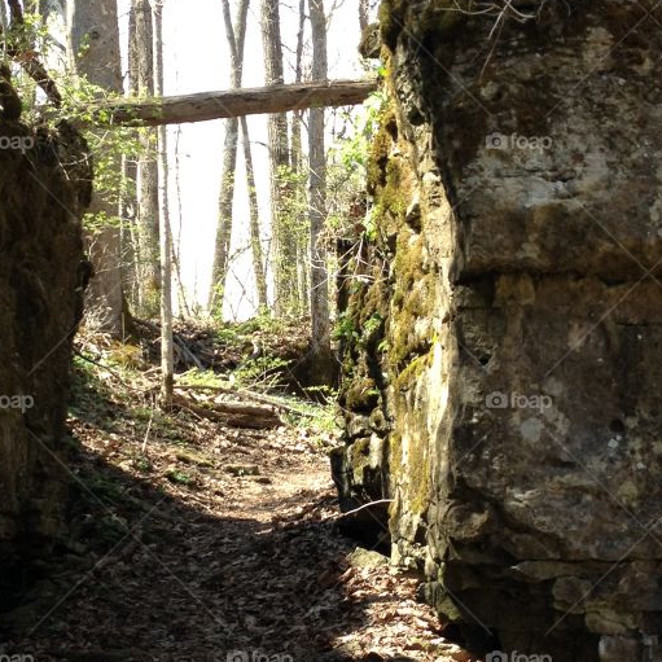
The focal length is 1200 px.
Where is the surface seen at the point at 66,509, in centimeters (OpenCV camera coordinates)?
(-237, 161, 1060)

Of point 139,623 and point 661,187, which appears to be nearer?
point 661,187

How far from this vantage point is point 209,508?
1235 cm

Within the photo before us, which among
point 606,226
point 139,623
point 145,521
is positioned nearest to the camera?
point 606,226

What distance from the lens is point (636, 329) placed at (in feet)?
21.1

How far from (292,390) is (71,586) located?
8411 mm

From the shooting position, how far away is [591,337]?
21.0 ft

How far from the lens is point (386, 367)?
943 centimetres

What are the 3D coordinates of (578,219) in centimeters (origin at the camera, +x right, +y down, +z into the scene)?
(125, -56, 628)

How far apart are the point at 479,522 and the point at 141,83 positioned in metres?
12.3

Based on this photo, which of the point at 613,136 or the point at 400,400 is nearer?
the point at 613,136

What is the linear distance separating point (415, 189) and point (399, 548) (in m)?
2.74

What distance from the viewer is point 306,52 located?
89.1 feet

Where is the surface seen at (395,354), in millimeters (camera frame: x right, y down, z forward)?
(476, 176, 8997)

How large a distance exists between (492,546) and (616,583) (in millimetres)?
647

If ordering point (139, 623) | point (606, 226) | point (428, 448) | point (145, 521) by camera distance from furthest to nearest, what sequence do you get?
point (145, 521) → point (139, 623) → point (428, 448) → point (606, 226)

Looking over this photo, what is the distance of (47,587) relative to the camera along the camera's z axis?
32.0 ft

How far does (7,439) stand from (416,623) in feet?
11.1

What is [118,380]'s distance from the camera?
15147 mm

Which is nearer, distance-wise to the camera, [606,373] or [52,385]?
[606,373]

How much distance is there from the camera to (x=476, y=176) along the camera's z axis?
627 cm

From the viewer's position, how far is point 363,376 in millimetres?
10455

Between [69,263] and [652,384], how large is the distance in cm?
604
